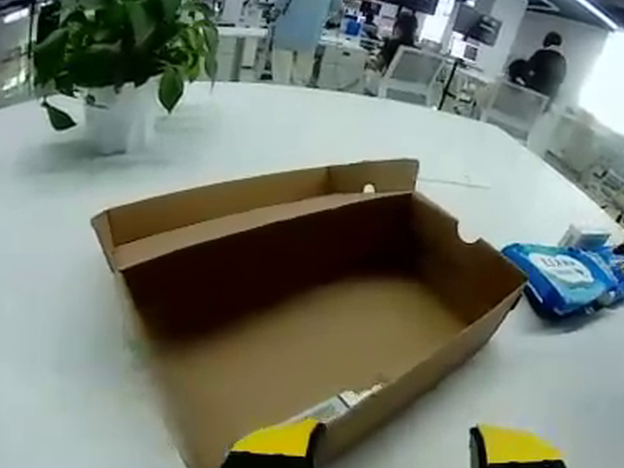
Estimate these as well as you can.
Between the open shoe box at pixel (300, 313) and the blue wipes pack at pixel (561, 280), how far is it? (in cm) approximately 30 cm
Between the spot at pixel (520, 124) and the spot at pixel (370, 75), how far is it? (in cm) approximately 130 cm
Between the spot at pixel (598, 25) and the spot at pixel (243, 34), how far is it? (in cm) approximately 479 cm
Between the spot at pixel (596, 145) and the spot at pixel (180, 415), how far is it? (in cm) approximately 462 cm
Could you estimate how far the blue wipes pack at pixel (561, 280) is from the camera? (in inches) approximately 13 in
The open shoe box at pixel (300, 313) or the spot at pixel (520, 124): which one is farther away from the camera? the spot at pixel (520, 124)
